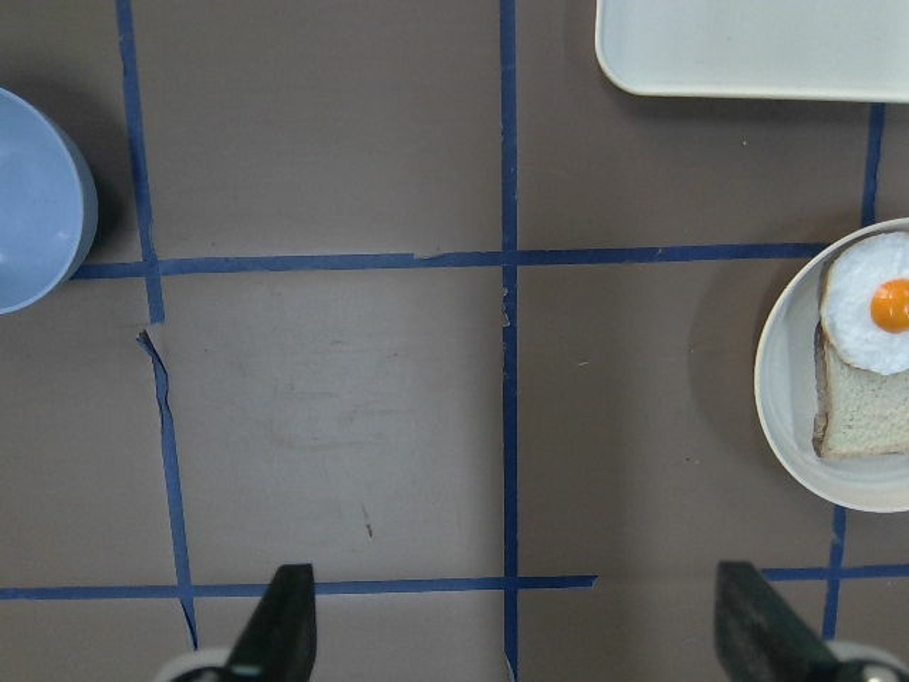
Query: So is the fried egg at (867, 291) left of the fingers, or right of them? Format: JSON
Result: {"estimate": "right"}
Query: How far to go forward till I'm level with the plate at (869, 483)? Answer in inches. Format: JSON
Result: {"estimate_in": 11.9}
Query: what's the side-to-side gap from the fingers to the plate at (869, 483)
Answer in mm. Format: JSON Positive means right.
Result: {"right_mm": 277}
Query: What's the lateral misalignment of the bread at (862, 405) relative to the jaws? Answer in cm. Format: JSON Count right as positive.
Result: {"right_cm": 26.1}
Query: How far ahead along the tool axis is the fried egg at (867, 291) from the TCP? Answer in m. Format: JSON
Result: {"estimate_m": 0.275}
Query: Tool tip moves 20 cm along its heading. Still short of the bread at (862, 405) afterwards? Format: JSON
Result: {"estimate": true}
